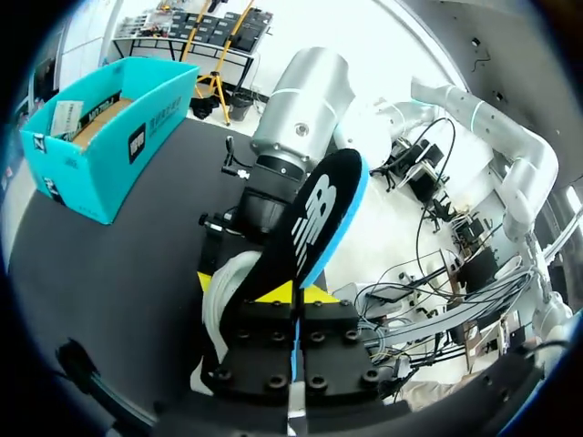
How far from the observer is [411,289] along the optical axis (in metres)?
0.95

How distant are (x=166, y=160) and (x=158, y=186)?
7.6 cm

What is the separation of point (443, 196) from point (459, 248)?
194.6 centimetres

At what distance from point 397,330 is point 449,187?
4.64 meters

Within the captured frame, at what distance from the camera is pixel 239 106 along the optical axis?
1.87m

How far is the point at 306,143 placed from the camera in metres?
0.20

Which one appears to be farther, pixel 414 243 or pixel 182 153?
pixel 414 243

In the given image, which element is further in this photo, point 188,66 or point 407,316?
point 407,316

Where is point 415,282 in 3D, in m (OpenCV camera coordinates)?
(0.835, 0.475, 1.085)

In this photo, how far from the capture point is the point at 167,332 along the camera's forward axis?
0.18 metres

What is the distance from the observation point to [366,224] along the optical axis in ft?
6.80

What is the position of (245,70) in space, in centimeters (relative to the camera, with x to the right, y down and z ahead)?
(-66.6, -191.1, 195.9)

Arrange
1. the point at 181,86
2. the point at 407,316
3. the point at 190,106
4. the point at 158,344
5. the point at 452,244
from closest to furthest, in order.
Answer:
the point at 158,344, the point at 181,86, the point at 407,316, the point at 190,106, the point at 452,244

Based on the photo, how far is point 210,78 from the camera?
7.135ft

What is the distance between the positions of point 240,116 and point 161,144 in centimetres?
194.3

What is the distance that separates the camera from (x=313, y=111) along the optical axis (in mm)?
199

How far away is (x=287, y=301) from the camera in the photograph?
0.09 metres

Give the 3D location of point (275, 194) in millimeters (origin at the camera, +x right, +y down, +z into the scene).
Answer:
(-21, -21, 200)

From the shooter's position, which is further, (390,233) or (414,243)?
(414,243)

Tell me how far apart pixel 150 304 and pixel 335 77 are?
39.6 cm

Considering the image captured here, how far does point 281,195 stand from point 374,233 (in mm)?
2084

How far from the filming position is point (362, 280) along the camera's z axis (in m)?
1.52

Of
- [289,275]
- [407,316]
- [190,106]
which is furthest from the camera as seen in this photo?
[190,106]
